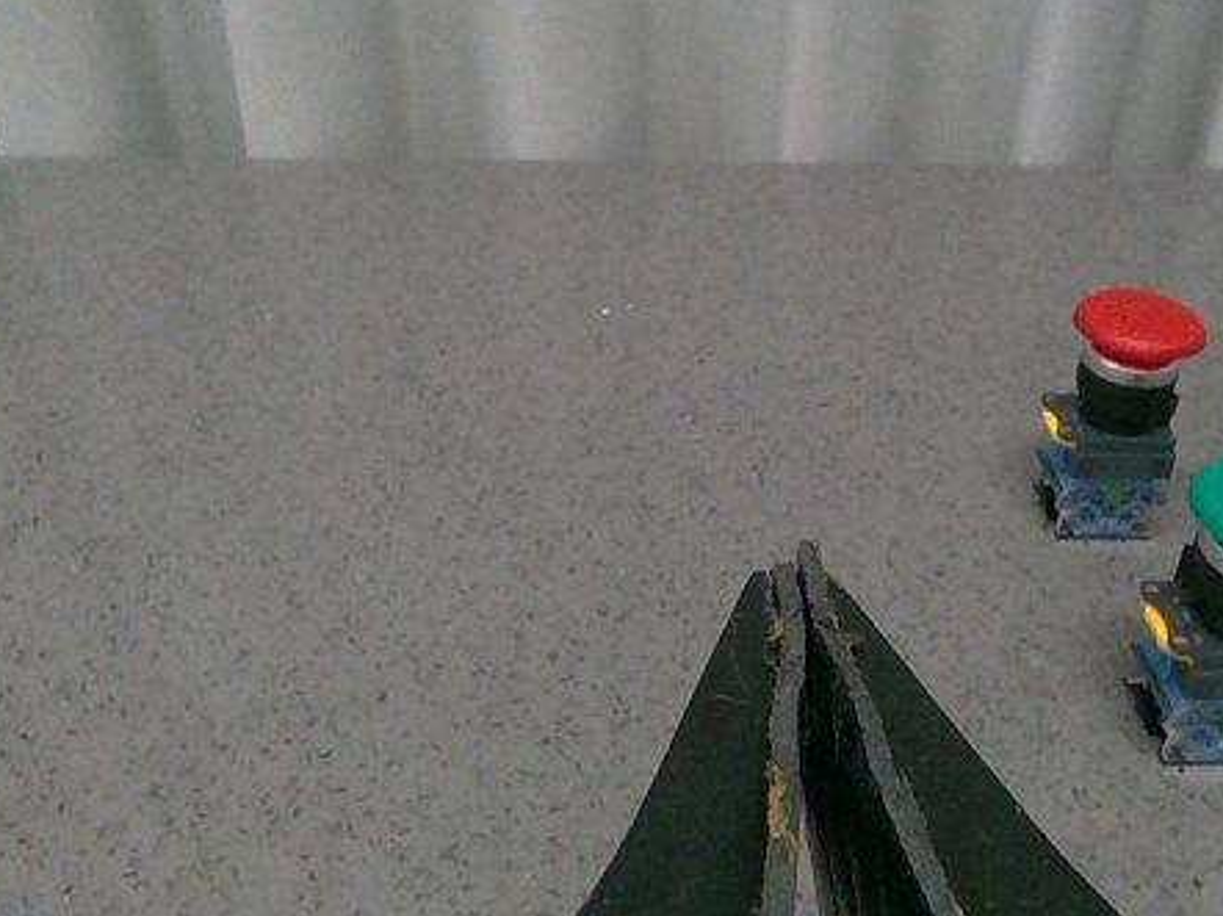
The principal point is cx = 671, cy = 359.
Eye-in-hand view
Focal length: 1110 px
Find the red-capped button in the camera frame (x forward, y left, z up) and report its coordinates in mm. -> (328, -138, 9)
